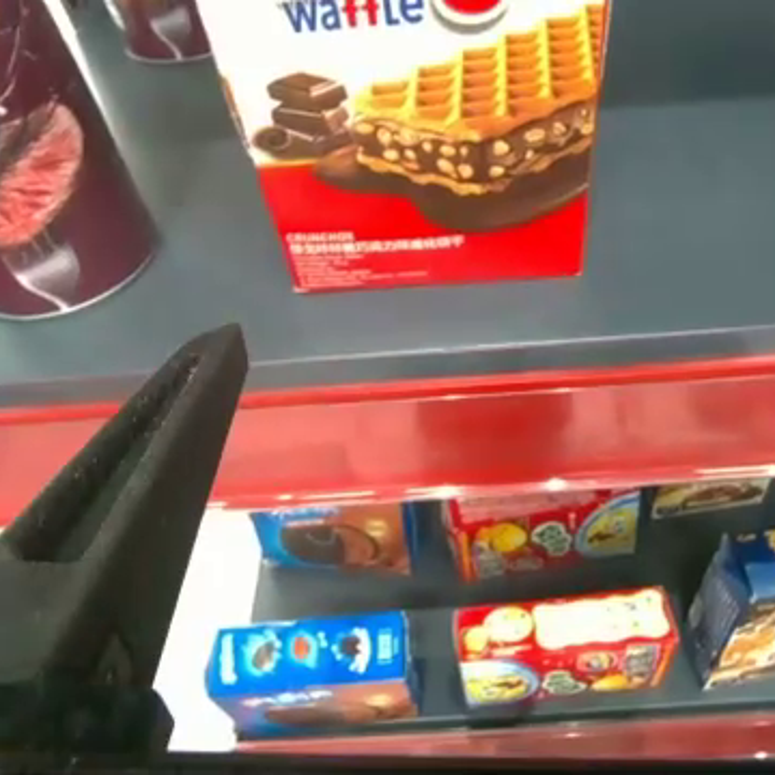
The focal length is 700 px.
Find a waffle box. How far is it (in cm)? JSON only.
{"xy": [412, 104], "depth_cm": 18.7}
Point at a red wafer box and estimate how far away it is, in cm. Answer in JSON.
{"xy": [560, 646], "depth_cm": 46.0}
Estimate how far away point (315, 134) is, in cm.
19.3
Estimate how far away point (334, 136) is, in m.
0.194
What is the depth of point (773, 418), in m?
0.214
